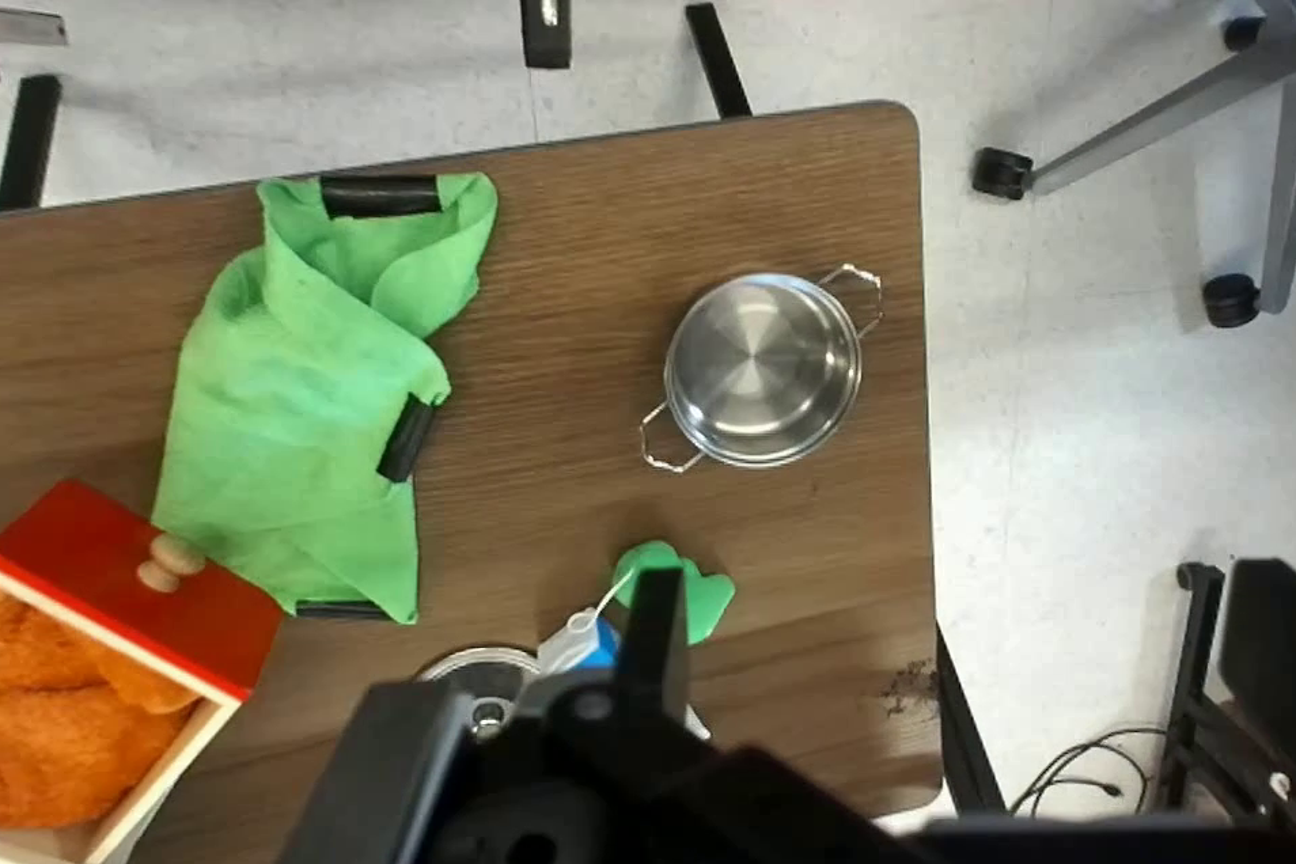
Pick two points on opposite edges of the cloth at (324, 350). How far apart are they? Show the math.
Actual size ~ 21.6 cm
Edge pixels: (276, 600), (359, 176)
Apparent size = sqrt((359 - 276)**2 + (600 - 176)**2) = 432 px
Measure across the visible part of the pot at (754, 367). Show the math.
Actual size ~ 9.9 cm
Edge pixels: (672, 337), (853, 402)
Apparent size = sqrt((853 - 672)**2 + (402 - 337)**2) = 192 px
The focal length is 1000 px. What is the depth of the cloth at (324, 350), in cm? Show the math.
Distance = focal length * actual size / apparent size = 1000 * 21.6 / 432 = 50.0 cm
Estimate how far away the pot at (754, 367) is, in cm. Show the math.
Distance = focal length * actual size / apparent size = 1000 * 9.9 / 192 = 51.6 cm
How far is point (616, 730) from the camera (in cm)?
11.3
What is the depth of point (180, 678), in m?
0.419
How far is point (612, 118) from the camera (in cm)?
109.8
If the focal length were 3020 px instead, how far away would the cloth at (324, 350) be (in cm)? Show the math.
Distance = focal length * actual size / apparent size = 3020 * 21.6 / 432 = 151.0 cm
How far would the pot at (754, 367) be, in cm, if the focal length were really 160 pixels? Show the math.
Distance = focal length * actual size / apparent size = 160 * 9.9 / 192 = 8.2 cm
